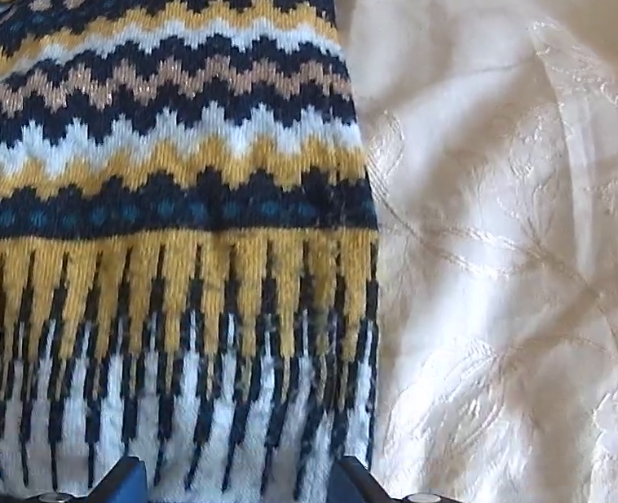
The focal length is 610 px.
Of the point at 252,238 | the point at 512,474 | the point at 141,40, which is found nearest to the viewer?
the point at 512,474

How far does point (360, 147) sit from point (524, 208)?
6.3 centimetres

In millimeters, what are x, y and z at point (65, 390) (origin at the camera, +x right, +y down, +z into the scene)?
(-78, 44, 180)

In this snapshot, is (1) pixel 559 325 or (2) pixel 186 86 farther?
(2) pixel 186 86

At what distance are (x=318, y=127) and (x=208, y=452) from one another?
0.122m

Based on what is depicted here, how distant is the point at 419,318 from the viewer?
7.93 inches

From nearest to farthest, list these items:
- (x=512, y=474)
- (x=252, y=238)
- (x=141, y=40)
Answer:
(x=512, y=474), (x=252, y=238), (x=141, y=40)

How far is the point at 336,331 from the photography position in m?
0.196

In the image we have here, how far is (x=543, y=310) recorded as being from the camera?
0.202 meters

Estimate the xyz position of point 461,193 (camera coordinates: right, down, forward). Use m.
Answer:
(0.055, -0.022, 0.215)

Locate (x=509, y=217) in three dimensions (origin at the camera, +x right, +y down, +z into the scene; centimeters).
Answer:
(7.2, -1.3, 21.0)

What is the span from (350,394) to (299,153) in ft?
0.288

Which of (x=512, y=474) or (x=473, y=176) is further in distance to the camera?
(x=473, y=176)

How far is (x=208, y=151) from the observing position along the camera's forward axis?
0.712ft

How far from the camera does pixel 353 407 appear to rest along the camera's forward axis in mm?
188

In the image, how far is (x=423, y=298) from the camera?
0.203m

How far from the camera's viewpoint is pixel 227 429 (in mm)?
184

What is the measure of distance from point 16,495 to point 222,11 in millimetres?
205

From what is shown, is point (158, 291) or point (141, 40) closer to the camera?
point (158, 291)

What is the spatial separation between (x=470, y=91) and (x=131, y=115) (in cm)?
13.3

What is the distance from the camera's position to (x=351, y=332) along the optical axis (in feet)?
0.643

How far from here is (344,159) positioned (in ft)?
0.717

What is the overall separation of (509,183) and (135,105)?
0.468 ft
